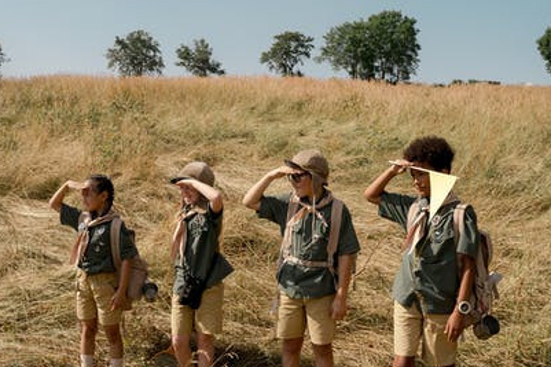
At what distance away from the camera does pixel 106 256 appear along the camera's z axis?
359 centimetres

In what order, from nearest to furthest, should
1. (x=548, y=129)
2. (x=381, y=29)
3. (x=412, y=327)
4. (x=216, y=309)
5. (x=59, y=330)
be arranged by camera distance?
(x=412, y=327) → (x=216, y=309) → (x=59, y=330) → (x=548, y=129) → (x=381, y=29)

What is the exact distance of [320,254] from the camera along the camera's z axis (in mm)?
3144

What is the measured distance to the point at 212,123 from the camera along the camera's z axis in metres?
9.81

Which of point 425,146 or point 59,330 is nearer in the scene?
point 425,146

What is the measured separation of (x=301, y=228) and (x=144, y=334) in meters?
1.72

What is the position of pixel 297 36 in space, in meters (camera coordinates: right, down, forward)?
(2.62, -17.69, 65.87)

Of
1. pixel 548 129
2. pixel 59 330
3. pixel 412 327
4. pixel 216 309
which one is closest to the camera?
pixel 412 327

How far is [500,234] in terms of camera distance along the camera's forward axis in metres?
5.91

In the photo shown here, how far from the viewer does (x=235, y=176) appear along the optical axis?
748cm

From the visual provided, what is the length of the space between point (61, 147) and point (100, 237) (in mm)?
4710

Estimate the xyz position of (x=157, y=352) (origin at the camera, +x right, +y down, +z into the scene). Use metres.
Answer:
(-0.89, 1.27, 4.05)

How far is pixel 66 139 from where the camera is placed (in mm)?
8375

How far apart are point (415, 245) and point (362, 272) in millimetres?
2134

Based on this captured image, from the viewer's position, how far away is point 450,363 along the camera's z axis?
9.47 feet

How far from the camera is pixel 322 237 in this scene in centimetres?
315

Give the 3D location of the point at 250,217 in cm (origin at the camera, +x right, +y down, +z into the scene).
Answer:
(-27, 37, 591)

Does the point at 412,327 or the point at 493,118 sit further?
the point at 493,118

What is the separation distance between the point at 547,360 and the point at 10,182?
6232mm

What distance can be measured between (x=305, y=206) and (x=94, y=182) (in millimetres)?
1465

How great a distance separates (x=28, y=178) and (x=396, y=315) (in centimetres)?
553

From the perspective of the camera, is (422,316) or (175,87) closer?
(422,316)

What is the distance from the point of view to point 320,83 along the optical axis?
1413cm
